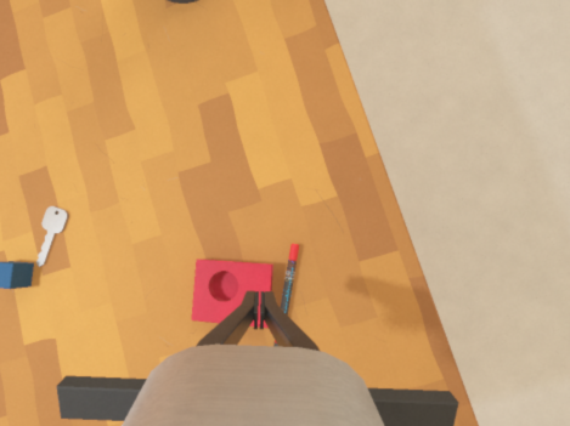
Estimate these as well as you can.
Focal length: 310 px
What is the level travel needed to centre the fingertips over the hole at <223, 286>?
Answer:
38 millimeters
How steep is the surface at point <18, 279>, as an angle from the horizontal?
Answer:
90 deg
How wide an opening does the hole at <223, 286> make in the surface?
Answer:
25 millimeters
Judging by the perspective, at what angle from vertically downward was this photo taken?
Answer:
9 deg
